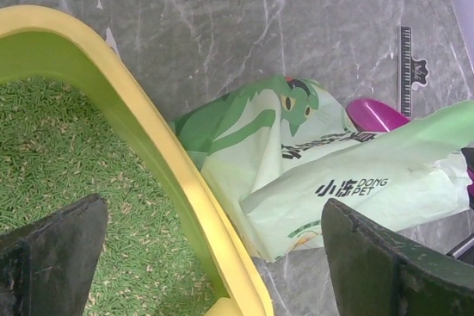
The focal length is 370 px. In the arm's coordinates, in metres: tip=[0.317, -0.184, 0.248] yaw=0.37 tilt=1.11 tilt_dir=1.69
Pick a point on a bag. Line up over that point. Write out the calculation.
Bag: pixel (283, 157)
Where the gripper would land: (118, 209)
Error right in the image: about 0.098 m
Error up in the image: about 0.039 m
Image right, in the arm's axes = (cos(yaw), sin(yaw)) = (cos(0.37), sin(0.37)) = (0.932, 0.362)
Image up, in the arm's axes = (-sin(yaw), cos(yaw)) = (-0.362, 0.932)
Move = error right * image right + error up * image up = 0.098 * (0.932, 0.362) + 0.039 * (-0.362, 0.932) = (0.077, 0.072) m
Target = tip + move = (0.317, -0.184) + (0.077, 0.072) = (0.394, -0.112) m
Distance to move = sqrt(0.077^2 + 0.072^2) = 0.105 m
Lined up before moving (within 0.02 m)? 0.105 >= 0.02, so no
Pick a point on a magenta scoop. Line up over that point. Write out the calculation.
Magenta scoop: pixel (374, 116)
Where the gripper would land: (118, 209)
Error right in the image: about 0.321 m
Error up in the image: about 0.126 m
Image right, in the arm's axes = (cos(yaw), sin(yaw)) = (cos(0.37), sin(0.37)) = (0.932, 0.362)
Image up, in the arm's axes = (-sin(yaw), cos(yaw)) = (-0.362, 0.932)
Move = error right * image right + error up * image up = 0.321 * (0.932, 0.362) + 0.126 * (-0.362, 0.932) = (0.254, 0.234) m
Target = tip + move = (0.317, -0.184) + (0.254, 0.234) = (0.571, 0.050) m
Distance to move = sqrt(0.254^2 + 0.234^2) = 0.345 m
Lined up before moving (within 0.02 m)? 0.345 >= 0.02, so no
